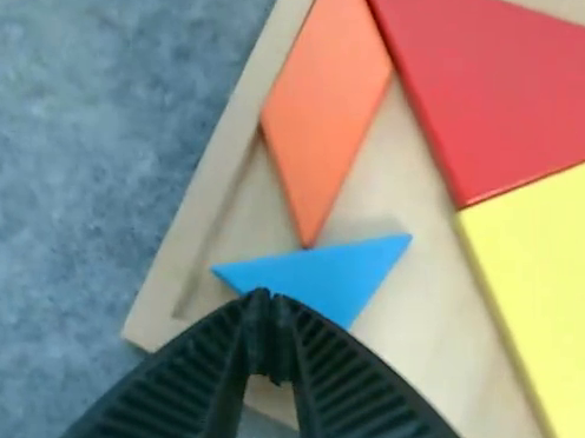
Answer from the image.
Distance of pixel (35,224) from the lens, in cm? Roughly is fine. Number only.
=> 15
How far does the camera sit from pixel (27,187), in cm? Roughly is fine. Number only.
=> 15
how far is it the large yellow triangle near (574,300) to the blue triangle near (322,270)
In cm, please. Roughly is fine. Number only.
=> 5
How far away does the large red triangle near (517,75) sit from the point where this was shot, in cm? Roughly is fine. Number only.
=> 12
